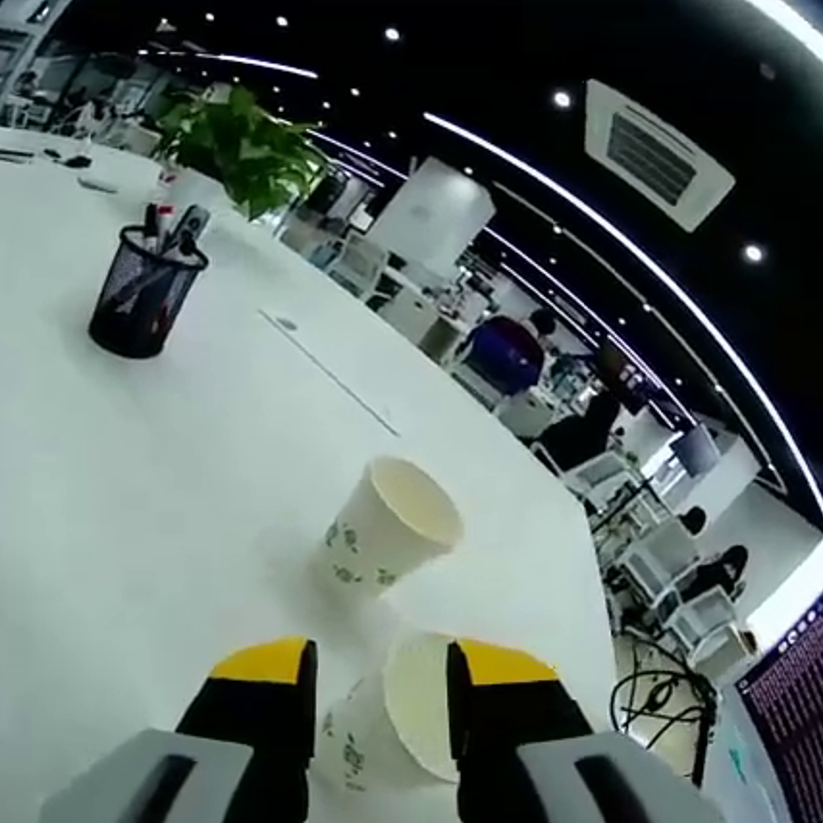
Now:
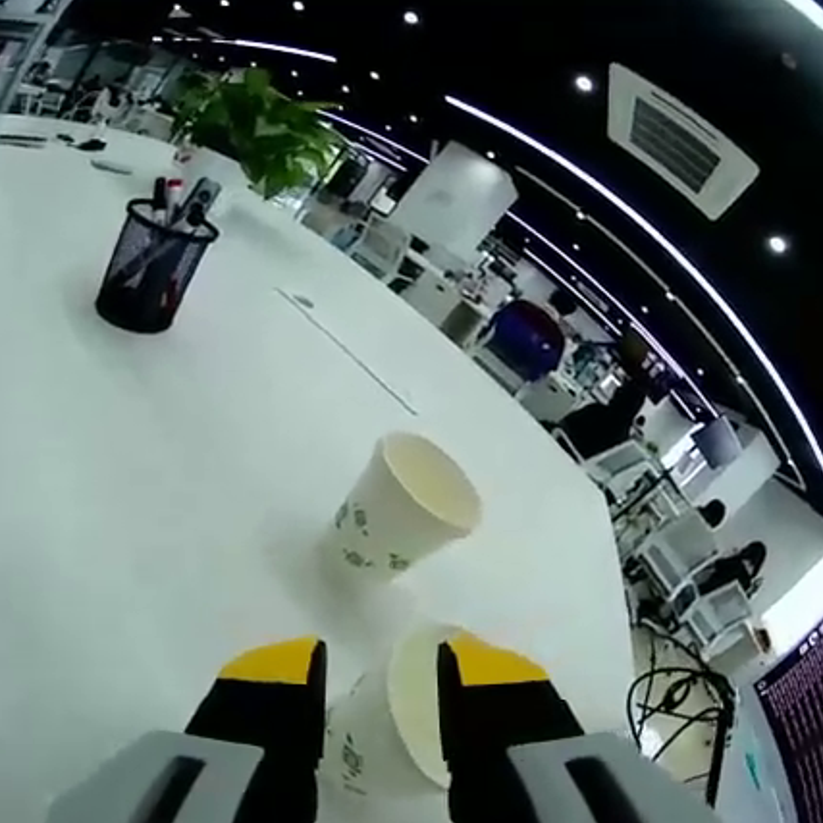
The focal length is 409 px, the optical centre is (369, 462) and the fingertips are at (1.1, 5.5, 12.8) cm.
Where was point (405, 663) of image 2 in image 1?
[401, 667]
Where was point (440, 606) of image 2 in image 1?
[426, 617]
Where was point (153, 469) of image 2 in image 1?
[150, 490]
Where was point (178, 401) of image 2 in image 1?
[171, 425]
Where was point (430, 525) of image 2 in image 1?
[415, 542]
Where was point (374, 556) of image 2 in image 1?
[364, 571]
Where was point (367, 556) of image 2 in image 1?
[356, 572]
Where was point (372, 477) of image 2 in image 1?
[361, 499]
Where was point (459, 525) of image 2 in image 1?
[442, 541]
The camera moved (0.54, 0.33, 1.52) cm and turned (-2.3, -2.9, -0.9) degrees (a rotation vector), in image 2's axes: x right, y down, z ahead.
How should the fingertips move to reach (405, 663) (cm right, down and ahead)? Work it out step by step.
Match in image 1: (401, 667)
Lens distortion: too large to triangulate
Depth by eye ~ 13.0 cm
Right of the camera ~ 1.2 cm
Down from the camera ~ 7.0 cm
From the fingertips = (right, down, depth) - fingertips = (1.2, 7.0, 13.0) - (1.1, 5.5, 12.8) = (0.1, 1.5, 0.2) cm
Between the fingers? maybe
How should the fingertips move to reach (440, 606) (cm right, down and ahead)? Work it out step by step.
Match in image 1: (426, 617)
Lens distortion: small
With the camera's turn undone = (426, 617) rotated by (2.3, 2.9, 0.9) degrees = (444, 601)
Shift in y = 601 - 606 = -5 px, too small to triangulate
Depth by eye ~ 29.1 cm
Right of the camera ~ 5.3 cm
Down from the camera ~ 10.8 cm
From the fingertips = (right, down, depth) - fingertips = (5.3, 10.8, 29.1) - (1.1, 5.5, 12.8) = (4.2, 5.3, 16.3) cm
Between the fingers? no
